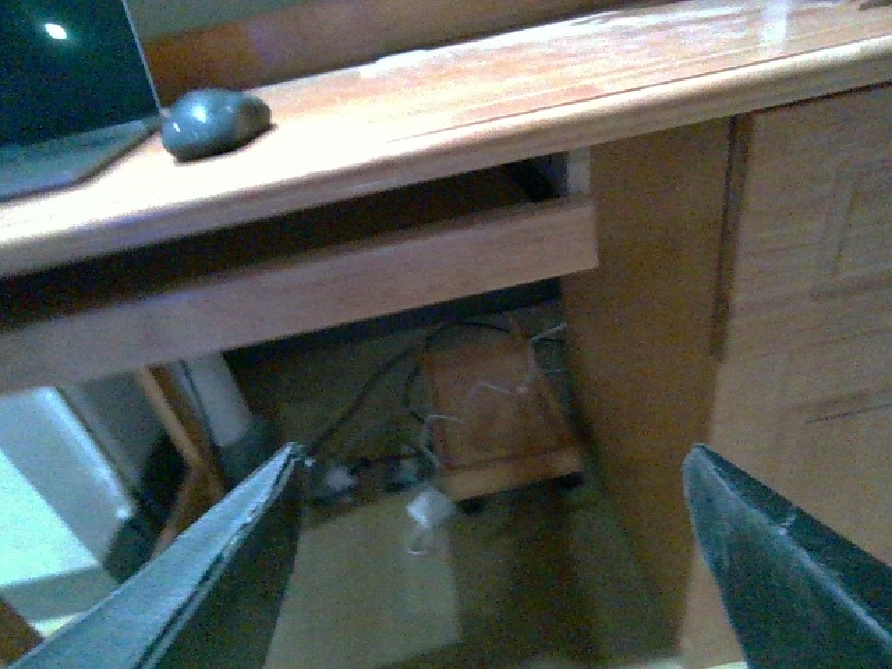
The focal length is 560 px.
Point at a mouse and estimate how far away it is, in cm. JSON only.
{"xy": [215, 120], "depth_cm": 37.0}
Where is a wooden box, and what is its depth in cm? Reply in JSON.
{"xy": [496, 406], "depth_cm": 118.1}
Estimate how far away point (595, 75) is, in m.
0.367
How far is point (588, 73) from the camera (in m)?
0.376
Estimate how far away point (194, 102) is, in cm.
37.7
